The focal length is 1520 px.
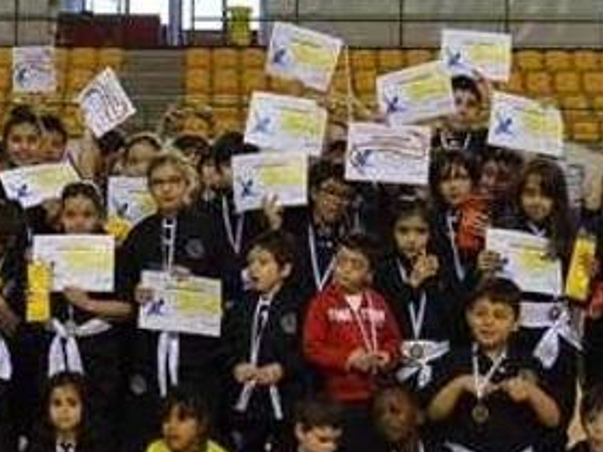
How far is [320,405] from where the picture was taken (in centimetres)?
541

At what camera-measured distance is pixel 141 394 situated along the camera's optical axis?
5.95 metres

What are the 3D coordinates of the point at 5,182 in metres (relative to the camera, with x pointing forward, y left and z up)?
(6.16, 1.21, 0.18)

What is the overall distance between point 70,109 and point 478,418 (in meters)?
12.0

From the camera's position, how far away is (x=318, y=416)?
5362 millimetres

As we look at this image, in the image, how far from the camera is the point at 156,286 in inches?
228

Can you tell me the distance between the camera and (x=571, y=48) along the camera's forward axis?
19.5 metres

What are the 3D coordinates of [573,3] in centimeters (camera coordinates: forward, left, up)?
(1996, -343, 285)

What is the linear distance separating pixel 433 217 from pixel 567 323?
632 mm

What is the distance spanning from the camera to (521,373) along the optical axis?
5.62 meters

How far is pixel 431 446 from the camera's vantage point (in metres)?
5.56

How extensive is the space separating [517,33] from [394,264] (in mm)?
14308

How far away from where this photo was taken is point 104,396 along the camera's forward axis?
5.89 metres

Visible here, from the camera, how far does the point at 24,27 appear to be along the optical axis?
19.8 meters

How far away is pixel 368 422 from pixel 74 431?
3.44 ft

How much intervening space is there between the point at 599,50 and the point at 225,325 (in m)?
14.3

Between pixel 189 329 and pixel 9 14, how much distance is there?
14.6 m

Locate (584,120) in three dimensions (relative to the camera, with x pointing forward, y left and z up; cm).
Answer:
(1768, -314, 120)
